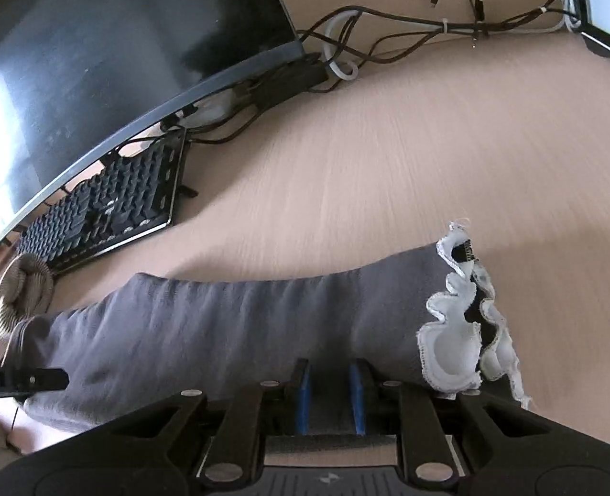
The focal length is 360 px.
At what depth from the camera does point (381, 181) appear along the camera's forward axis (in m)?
0.26

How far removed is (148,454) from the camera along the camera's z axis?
0.06 metres

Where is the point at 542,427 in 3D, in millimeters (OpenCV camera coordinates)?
(52, 38, 58)

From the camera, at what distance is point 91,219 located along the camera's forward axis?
1.303 ft

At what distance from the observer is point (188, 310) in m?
0.22

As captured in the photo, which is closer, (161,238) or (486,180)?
(486,180)

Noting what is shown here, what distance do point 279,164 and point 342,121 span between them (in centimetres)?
7.9

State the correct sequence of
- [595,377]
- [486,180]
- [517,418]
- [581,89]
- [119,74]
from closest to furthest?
1. [517,418]
2. [595,377]
3. [486,180]
4. [581,89]
5. [119,74]

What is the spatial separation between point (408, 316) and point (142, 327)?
0.18 meters

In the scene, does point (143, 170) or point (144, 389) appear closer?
point (144, 389)

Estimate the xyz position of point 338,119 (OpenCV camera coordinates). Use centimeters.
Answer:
(3.3, -13.5, 35.6)

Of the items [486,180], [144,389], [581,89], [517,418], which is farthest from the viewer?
[581,89]

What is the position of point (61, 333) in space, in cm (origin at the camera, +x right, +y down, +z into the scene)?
(-23.6, 7.5, 27.9)

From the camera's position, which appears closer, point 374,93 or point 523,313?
point 523,313

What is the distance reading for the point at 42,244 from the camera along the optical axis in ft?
1.42

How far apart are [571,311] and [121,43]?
423mm

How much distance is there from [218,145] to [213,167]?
0.06 m

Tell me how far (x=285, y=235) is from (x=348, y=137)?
0.411 ft

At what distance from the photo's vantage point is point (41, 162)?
0.39 m

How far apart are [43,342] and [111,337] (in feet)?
0.41

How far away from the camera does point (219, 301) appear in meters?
0.22

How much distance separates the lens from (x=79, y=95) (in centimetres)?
32.5

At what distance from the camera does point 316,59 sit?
42.6cm
